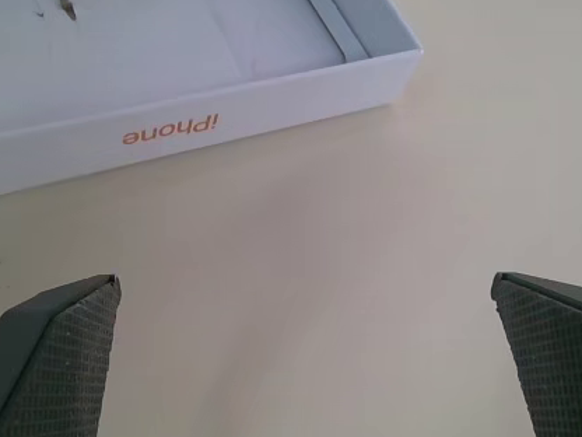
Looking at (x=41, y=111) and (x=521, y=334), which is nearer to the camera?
(x=521, y=334)

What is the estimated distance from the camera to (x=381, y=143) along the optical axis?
0.728 feet

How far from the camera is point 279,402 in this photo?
15.1cm

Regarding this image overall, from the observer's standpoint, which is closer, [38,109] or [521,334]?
[521,334]

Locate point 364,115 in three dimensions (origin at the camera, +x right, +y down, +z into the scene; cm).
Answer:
(2.9, -4.1, 22.7)

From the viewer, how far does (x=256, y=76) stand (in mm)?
220

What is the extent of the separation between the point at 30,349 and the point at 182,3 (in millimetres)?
196

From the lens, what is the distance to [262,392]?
5.94 inches

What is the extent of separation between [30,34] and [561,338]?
200 millimetres

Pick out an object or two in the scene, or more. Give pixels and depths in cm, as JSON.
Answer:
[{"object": "lid", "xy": [101, 46], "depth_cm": 20.6}]

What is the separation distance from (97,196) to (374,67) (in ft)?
0.347

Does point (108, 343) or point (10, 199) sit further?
point (10, 199)

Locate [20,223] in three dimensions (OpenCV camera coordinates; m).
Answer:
(-0.082, 0.001, 0.163)

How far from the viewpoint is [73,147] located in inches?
6.41

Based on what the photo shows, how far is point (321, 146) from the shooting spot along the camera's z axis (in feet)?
0.694

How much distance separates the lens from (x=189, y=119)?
0.178 meters

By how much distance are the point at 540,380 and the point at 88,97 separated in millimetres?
166

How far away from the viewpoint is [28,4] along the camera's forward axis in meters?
0.208
